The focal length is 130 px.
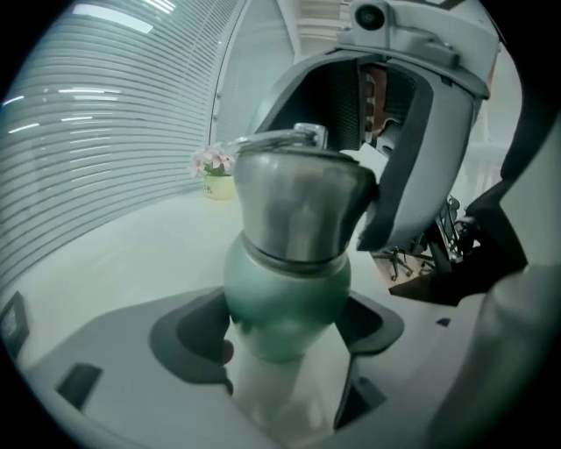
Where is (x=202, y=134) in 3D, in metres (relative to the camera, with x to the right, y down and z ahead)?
(-0.321, -0.362, 0.430)

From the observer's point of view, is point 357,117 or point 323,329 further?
point 357,117

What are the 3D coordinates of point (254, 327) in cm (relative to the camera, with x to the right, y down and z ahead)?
(-1.4, 5.4, 5.8)

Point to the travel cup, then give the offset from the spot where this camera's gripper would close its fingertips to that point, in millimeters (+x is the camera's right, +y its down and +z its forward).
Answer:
(284, 294), offset (-7, -26, -61)

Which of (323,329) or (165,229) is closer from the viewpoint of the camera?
(323,329)

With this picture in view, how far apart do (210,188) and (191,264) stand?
31.3cm

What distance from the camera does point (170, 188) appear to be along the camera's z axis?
380mm

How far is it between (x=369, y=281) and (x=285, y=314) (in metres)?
0.196

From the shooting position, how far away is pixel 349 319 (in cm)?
6.3

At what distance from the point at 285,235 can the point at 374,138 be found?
0.137 m

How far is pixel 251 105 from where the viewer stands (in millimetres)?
637

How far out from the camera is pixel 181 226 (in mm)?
240

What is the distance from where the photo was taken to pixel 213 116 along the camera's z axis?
432mm

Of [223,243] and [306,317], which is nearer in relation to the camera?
[306,317]

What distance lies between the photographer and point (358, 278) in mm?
183

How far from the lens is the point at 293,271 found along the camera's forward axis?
5.0 centimetres

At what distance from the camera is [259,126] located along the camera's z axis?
0.192 ft

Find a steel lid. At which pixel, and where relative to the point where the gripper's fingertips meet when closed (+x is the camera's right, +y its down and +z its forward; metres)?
(298, 206), offset (-0.002, -0.059, -0.068)

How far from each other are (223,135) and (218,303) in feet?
2.335
